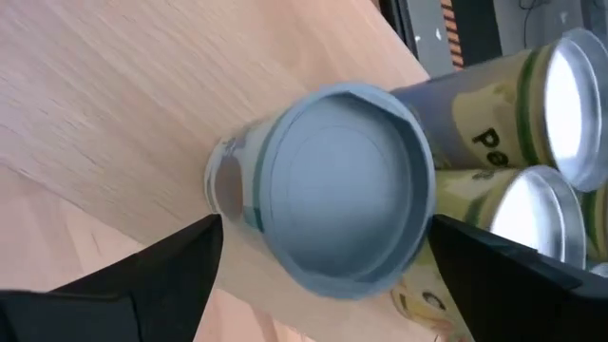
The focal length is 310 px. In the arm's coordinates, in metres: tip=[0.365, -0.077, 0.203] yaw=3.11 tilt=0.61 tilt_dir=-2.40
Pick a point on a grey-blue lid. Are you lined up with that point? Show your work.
Grey-blue lid: at (338, 199)
Spot straight below the gripper: (332, 224)
Offset right in the image ~ -0.004 m
Offset up in the image ~ 0.010 m
Image right, in the arm's axes = (cos(yaw), sin(yaw)) = (cos(3.11), sin(3.11)) = (-1.000, 0.032)
Image up, in the arm's axes = (-sin(yaw), cos(yaw)) = (-0.032, -1.000)
Move = offset right * image right + offset up * image up = -0.004 * (-1.000, 0.032) + 0.010 * (-0.032, -1.000) = (0.004, -0.010) m
Goal = tip + move = (0.365, -0.077) + (0.004, -0.010) = (0.369, -0.087) m
Length of the move = sqrt(0.004**2 + (-0.010)**2) = 0.011 m
Lined up (within 0.02 m)? 0.011 < 0.02, so yes
